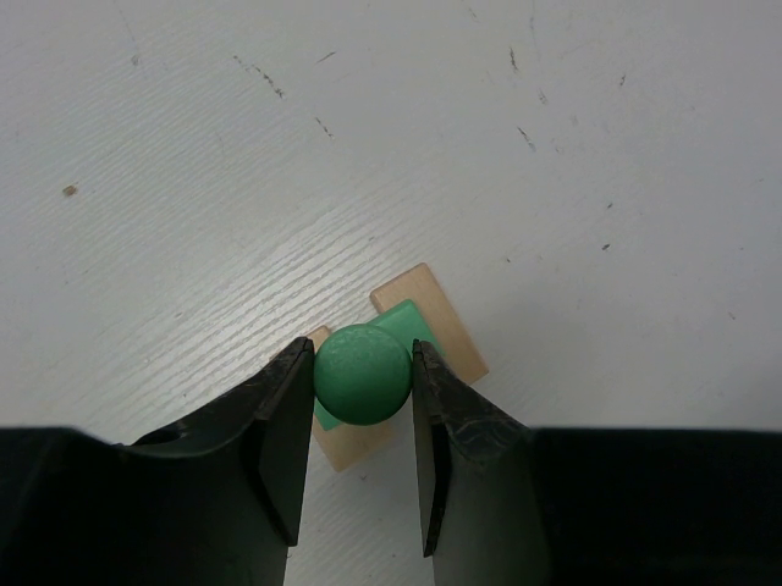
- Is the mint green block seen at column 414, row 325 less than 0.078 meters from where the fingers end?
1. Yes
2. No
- 1.
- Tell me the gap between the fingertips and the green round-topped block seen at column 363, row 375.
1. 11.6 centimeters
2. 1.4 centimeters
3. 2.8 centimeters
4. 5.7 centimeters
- 2.
